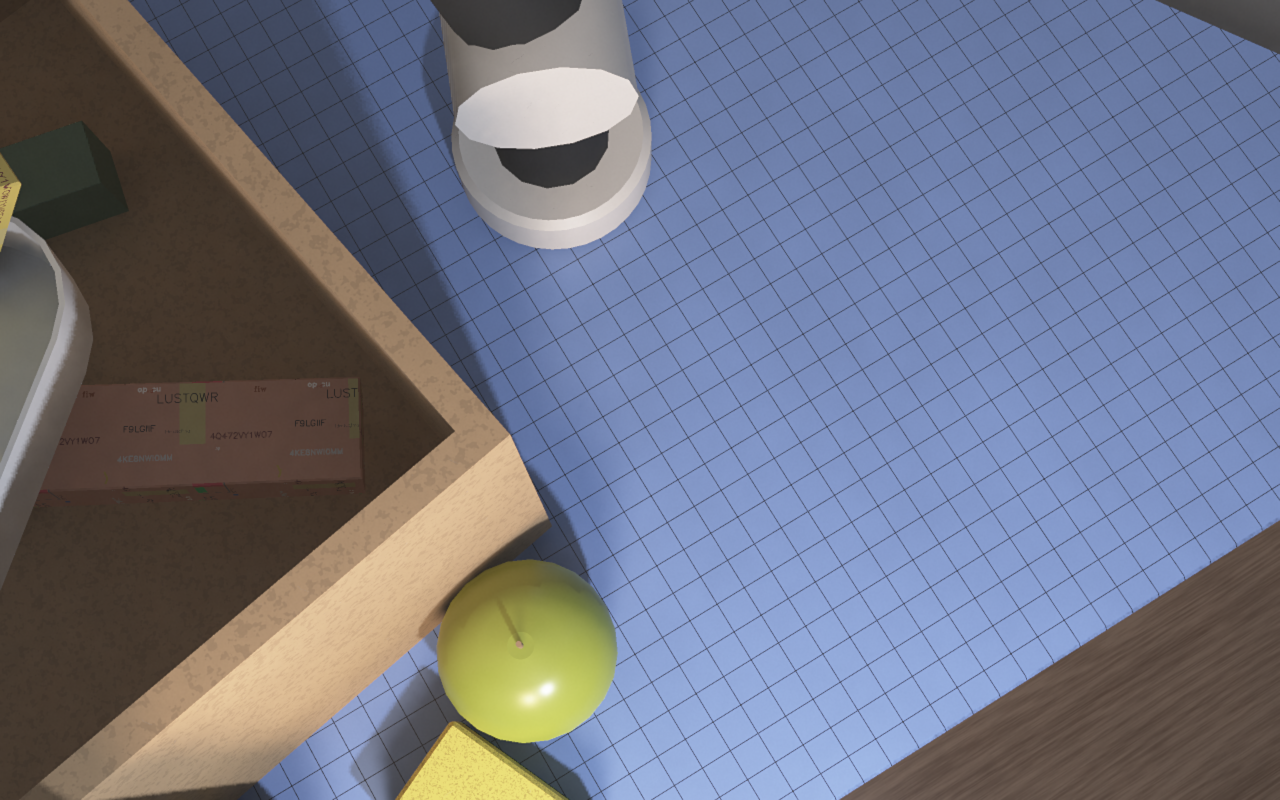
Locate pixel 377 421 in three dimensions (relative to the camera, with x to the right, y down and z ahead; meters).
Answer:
(-0.127, 0.010, 0.710)

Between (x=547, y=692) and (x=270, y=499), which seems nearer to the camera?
(x=547, y=692)

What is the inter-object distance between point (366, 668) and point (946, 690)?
0.874 feet

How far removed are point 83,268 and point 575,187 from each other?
9.82 inches

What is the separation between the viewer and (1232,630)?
1325 mm

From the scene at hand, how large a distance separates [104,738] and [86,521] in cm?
25.7

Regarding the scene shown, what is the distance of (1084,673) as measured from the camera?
131.7cm

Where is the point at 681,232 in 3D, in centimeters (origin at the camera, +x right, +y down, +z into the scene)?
(2.1, -8.4, 73.4)

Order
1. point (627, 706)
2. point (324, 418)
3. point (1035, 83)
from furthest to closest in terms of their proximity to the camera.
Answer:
point (1035, 83)
point (627, 706)
point (324, 418)

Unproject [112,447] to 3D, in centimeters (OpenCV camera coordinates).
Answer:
(-21.6, 1.9, 60.1)

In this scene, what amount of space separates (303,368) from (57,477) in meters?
0.148

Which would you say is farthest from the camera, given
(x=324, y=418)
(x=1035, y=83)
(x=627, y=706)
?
(x=1035, y=83)

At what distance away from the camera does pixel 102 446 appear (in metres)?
0.600

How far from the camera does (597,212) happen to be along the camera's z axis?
70.1 centimetres

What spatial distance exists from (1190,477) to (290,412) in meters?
0.422

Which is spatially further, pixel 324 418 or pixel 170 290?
pixel 170 290

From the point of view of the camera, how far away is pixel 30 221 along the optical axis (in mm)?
707

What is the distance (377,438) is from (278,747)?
152mm

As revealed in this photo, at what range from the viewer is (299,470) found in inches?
24.00

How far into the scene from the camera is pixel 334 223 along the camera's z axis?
0.736 metres

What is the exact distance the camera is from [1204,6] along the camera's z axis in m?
0.388

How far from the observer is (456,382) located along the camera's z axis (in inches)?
19.31

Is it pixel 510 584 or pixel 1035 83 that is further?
pixel 1035 83
